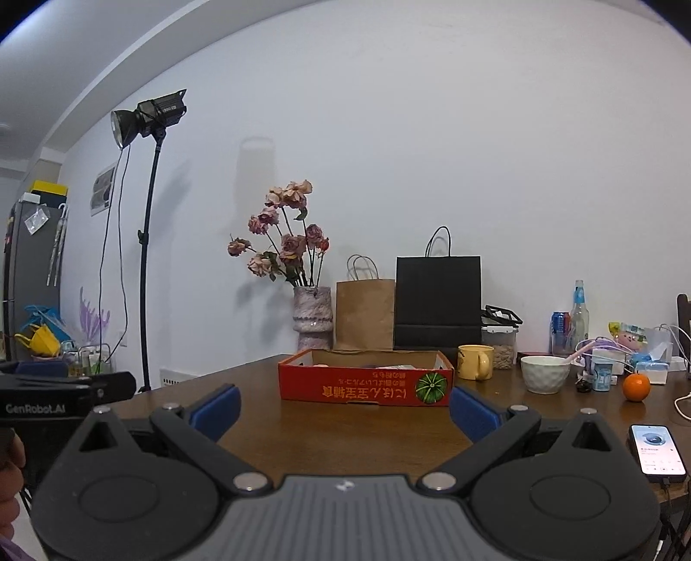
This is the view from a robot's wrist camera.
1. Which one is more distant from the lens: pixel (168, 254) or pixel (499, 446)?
Pixel (168, 254)
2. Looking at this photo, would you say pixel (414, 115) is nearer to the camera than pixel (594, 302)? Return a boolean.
False
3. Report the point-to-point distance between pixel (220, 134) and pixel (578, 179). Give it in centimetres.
152.5 cm
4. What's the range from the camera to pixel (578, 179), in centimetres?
81.3 cm
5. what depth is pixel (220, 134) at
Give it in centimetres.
129.0 cm
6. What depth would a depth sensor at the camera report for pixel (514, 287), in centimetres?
91.7 cm
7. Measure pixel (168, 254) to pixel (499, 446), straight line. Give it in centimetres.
165.0 cm
